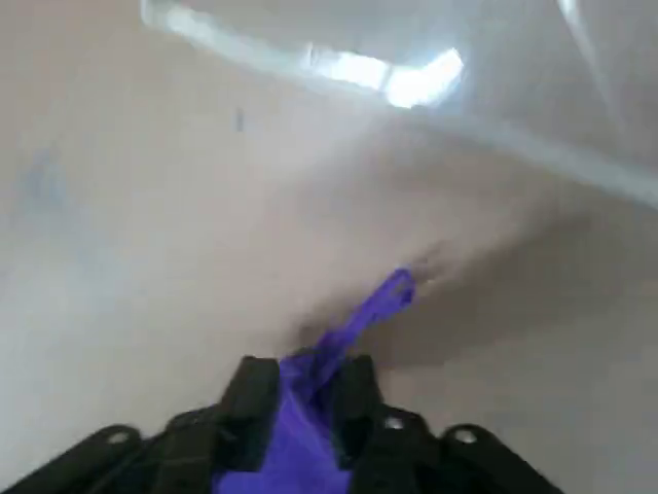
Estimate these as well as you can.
Query: So how far away from us is the point at column 159, row 275 in this picture (cm)?
Result: It's roughly 20.6cm from the lens.
Query: So how far away from us is the point at column 132, row 289 in this picture (cm)?
Result: It's roughly 21.4cm from the lens.
Query: So how far away from us is the point at column 22, row 422 in this picture (cm)?
Result: It's roughly 27.1cm from the lens.
Query: So how far away from us is the point at column 342, row 95 in this picture (cm)?
Result: It's roughly 15.8cm from the lens.
Query: So how far away from us is the point at column 195, row 65 in this picture (cm)?
Result: It's roughly 17.0cm from the lens.
